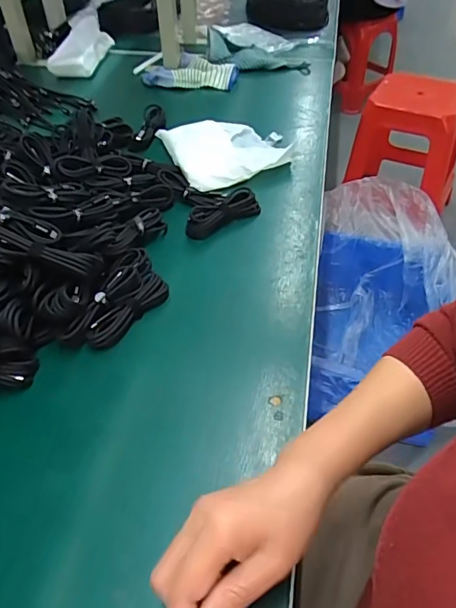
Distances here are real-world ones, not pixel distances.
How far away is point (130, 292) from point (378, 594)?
379mm

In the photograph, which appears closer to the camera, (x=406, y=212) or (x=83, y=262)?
(x=83, y=262)

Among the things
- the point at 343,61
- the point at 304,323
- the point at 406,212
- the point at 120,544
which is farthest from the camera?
the point at 343,61

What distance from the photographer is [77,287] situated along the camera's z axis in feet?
1.63

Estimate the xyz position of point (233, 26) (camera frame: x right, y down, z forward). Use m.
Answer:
(0.013, -0.655, 1.112)

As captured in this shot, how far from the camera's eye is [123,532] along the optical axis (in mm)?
381

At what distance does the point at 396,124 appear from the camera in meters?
1.73

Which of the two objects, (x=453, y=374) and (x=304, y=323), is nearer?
(x=453, y=374)

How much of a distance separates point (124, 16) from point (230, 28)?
243 millimetres

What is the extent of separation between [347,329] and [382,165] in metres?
1.02

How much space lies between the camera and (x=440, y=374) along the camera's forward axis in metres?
0.39

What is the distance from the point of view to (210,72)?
95.6cm

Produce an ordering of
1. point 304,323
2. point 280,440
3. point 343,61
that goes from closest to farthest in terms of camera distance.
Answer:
point 280,440, point 304,323, point 343,61

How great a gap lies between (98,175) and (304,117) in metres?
0.44

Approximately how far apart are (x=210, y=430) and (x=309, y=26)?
1096 mm

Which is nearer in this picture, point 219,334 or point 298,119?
point 219,334

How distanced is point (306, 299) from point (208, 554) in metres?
0.33

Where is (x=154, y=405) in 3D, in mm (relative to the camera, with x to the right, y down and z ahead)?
(-70, 97, 455)

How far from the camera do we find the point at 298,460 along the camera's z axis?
34.2cm

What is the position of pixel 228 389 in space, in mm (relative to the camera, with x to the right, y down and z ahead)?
(0, 83, 466)

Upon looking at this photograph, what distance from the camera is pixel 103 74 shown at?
39.16 inches

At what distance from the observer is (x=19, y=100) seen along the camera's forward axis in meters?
0.88

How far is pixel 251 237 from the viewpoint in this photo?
24.82 inches
